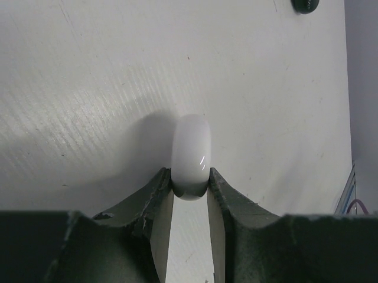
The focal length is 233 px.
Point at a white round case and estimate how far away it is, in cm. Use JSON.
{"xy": [191, 155], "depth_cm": 11.2}
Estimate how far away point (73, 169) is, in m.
0.111
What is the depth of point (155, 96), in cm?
14.1
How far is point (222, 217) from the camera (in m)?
0.072
